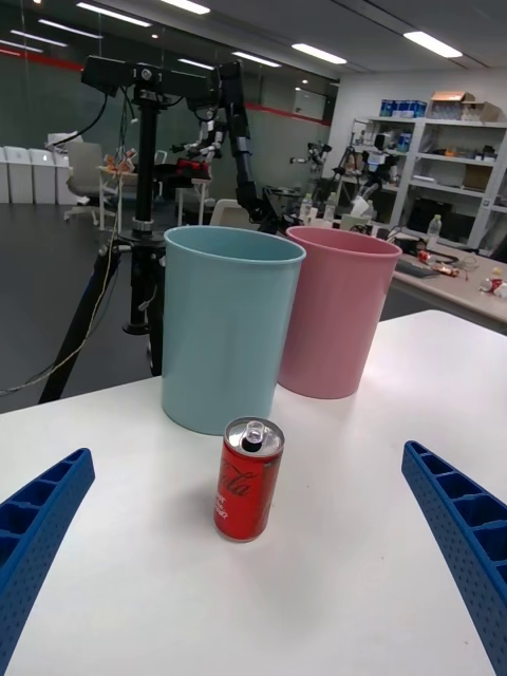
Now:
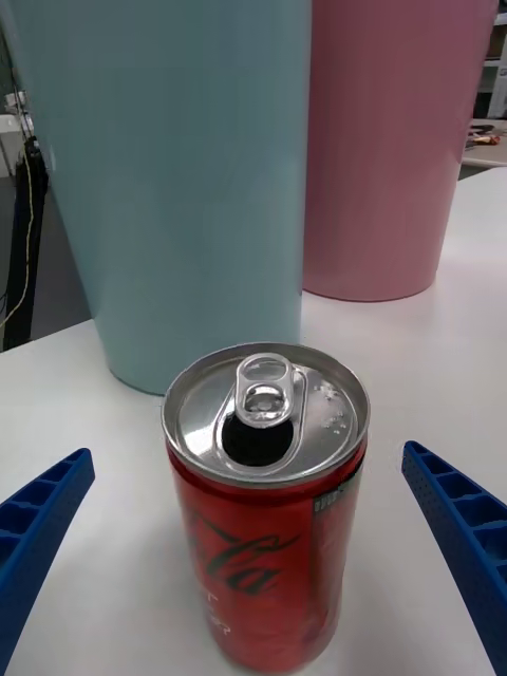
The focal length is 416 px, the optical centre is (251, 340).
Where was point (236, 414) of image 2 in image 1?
[245, 438]
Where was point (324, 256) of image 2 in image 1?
[292, 366]
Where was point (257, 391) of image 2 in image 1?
[252, 432]
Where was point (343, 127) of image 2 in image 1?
[311, 307]
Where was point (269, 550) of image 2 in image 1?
[249, 478]
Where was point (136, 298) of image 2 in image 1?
[196, 381]
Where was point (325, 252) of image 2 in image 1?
[293, 365]
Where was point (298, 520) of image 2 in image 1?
[259, 468]
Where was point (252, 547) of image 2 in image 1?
[244, 476]
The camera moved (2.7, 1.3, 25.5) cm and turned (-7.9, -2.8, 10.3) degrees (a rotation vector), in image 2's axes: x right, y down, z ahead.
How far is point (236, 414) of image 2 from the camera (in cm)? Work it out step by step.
Same point in image 1: (245, 438)
Lens distortion: small
With the camera's turn undone = (245, 438) rotated by (7.9, 2.8, -10.3) degrees = (277, 377)
Shift in x = 277 - 236 = 41 px
Pixels from centre = 277 - 251 = 26 px
Depth = (focal length × move right - pixels from centre × move ahead) / shift = (416 × 2.7 - 26 × 25.5) / 41 = (1123.2 - 663) / 41 = 460.2 / 41 = 11.2 cm
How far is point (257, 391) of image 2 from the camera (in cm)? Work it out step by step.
Same point in image 1: (252, 432)
Lens distortion: small
With the camera's turn undone = (252, 432) rotated by (7.9, 2.8, -10.3) degrees = (283, 370)
Shift in x = 283 - 257 = 26 px
Pixels from centre = 283 - 251 = 32 px
Depth = (focal length × move right - pixels from centre × move ahead) / shift = (416 × 2.7 - 32 × 25.5) / 26 = (1123.2 - 816) / 26 = 307.2 / 26 = 11.8 cm
